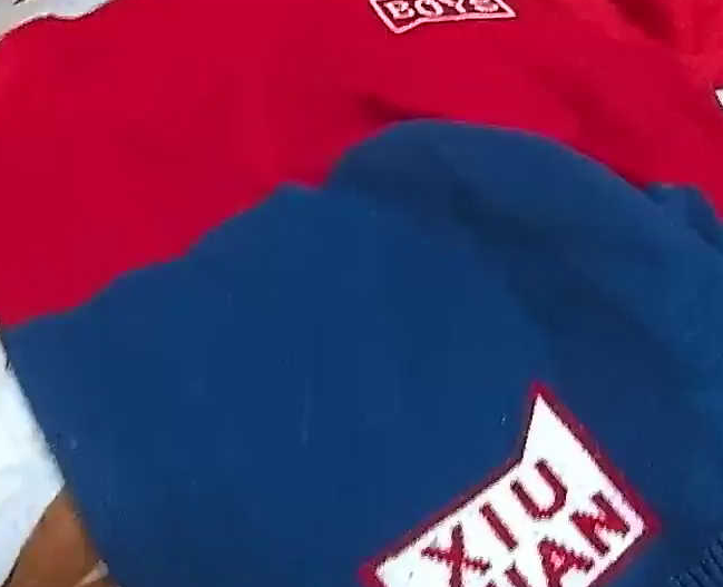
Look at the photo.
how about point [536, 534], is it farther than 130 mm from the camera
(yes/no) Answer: yes
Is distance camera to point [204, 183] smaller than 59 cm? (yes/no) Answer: yes
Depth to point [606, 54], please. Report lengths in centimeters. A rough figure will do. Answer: 37 cm
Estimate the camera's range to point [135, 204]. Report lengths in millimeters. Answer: 256 mm
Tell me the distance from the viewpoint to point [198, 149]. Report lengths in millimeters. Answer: 280 mm
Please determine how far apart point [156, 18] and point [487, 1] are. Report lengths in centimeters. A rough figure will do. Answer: 21 cm
